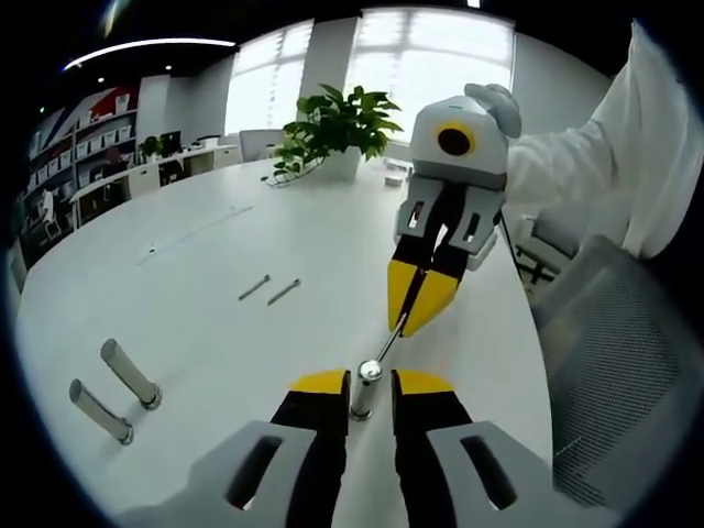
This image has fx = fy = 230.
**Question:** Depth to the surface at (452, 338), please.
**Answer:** 0.23 m

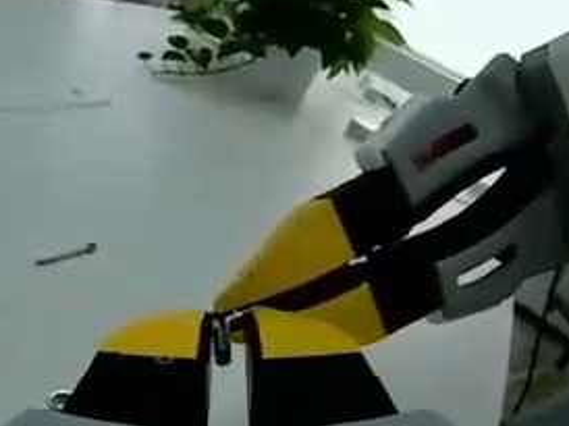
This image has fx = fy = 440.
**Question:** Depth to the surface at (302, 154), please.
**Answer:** 0.67 m

